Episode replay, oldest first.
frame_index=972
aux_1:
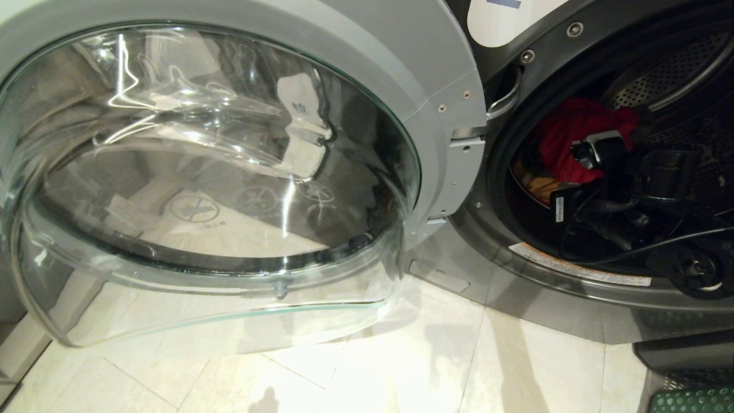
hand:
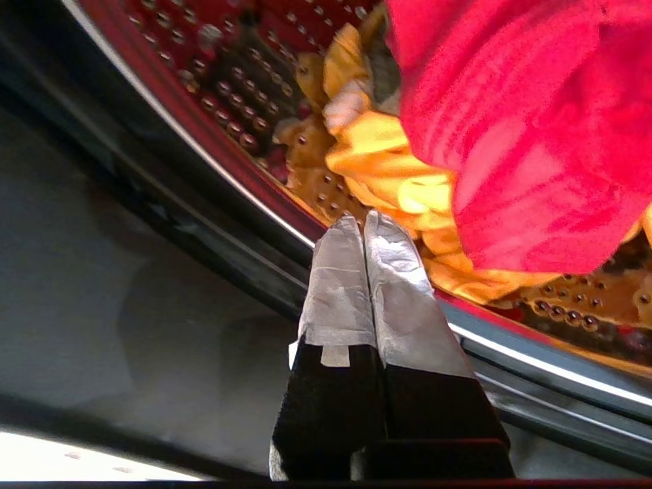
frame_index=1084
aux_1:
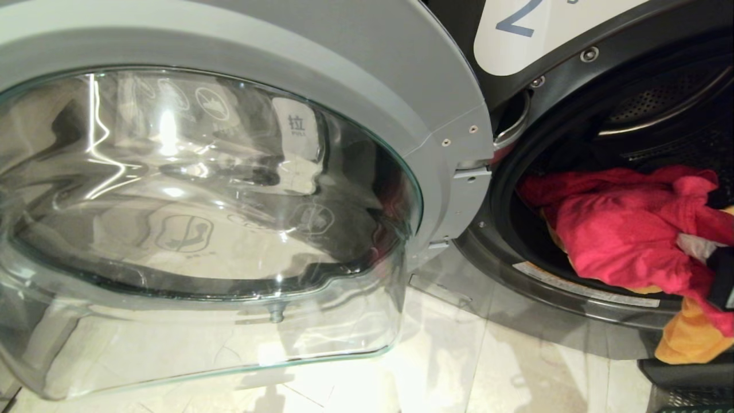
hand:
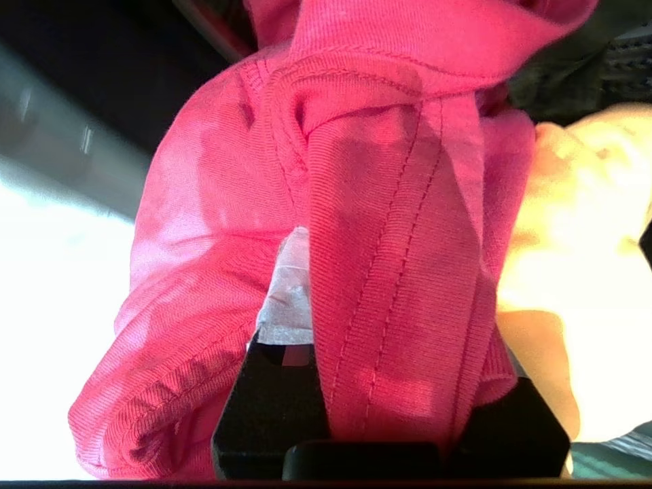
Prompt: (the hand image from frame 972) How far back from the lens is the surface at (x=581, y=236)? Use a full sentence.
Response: The distance between the lens and the surface at (x=581, y=236) is 22.5 centimeters.

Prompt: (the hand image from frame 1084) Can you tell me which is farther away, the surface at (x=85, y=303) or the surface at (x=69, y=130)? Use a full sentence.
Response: As for the surface at (x=85, y=303) and the surface at (x=69, y=130), the farther away is the surface at (x=85, y=303).

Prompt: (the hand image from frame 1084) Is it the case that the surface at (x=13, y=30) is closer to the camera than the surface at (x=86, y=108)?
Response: yes

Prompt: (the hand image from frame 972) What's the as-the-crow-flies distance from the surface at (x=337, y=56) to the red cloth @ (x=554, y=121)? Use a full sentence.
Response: In the real scene, the surface at (x=337, y=56) and the red cloth @ (x=554, y=121) are separated by 15.2 centimeters, point to point.

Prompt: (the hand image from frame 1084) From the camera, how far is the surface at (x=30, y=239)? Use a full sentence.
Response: Measured from the camera, the surface at (x=30, y=239) is 69.5 centimeters away.

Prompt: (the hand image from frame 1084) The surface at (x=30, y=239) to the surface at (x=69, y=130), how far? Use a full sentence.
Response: A straight line from the surface at (x=30, y=239) to the surface at (x=69, y=130) would be 51.0 centimeters long.

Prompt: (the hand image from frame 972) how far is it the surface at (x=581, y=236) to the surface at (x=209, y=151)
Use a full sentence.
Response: The actual distance between the surface at (x=581, y=236) and the surface at (x=209, y=151) is close to 18.8 centimeters.

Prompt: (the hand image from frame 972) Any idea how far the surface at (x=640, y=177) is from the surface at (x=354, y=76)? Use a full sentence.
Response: The distance of the surface at (x=640, y=177) from the surface at (x=354, y=76) is about 17.0 centimeters.

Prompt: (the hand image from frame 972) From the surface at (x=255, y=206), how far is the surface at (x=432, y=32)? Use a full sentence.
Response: The straight-line distance between the surface at (x=255, y=206) and the surface at (x=432, y=32) is 10.7 centimeters.

